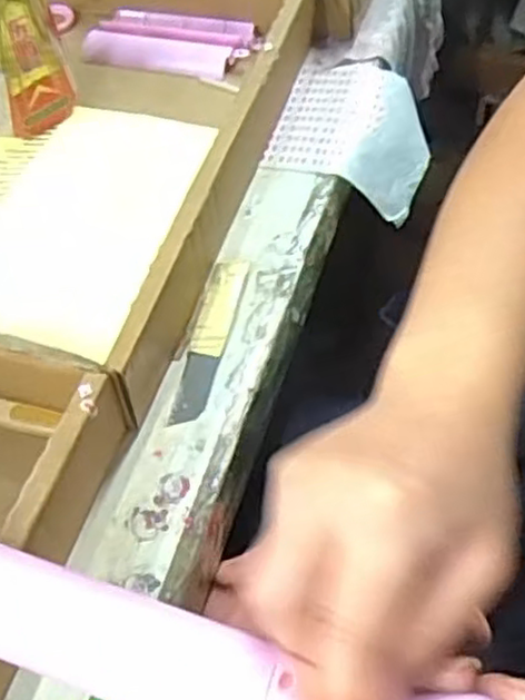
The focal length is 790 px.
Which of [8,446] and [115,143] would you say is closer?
[8,446]

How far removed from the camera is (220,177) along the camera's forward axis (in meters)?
0.453

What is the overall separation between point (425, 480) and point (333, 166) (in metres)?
0.311

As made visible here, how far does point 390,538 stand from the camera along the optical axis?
0.244 metres

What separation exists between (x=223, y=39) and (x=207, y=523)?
1.177 ft

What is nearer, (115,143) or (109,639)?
(109,639)

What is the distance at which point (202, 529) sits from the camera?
38.4cm

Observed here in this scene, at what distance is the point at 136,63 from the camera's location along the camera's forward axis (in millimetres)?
581

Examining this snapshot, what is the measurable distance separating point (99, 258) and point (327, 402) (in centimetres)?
63.8

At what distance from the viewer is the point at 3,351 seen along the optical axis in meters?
0.378

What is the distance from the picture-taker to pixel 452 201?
372 mm

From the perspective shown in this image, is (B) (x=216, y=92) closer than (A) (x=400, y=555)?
No

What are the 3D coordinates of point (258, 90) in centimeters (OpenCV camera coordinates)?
(-0.3, -15.6, 47.7)

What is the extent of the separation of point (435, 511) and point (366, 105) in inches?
14.55

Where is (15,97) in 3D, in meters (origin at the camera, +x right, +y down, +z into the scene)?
(-0.161, -0.164, 0.504)

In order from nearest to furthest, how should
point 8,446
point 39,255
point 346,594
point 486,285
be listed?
point 346,594, point 486,285, point 8,446, point 39,255

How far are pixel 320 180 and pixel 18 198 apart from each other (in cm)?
19.3

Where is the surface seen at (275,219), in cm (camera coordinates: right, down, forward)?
(0.7, -8.1, 49.4)

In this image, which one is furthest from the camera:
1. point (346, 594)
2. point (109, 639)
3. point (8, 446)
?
point (8, 446)

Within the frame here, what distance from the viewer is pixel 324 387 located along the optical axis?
106.7 cm

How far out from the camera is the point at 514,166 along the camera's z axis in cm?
36.6

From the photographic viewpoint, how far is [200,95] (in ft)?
1.828

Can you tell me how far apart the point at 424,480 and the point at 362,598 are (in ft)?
0.135
